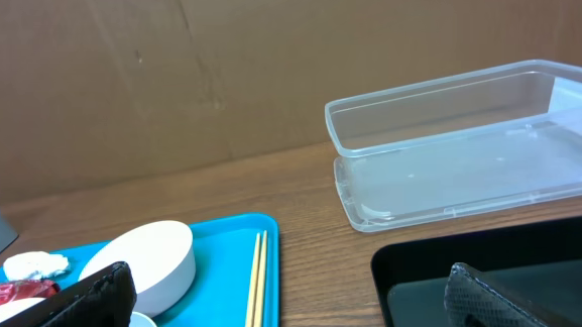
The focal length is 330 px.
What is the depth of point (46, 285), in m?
0.378
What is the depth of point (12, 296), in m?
0.375
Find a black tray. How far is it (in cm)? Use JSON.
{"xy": [577, 237], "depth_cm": 27.9}
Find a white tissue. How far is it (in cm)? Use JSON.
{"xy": [36, 265], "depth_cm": 41.7}
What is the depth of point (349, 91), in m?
0.596
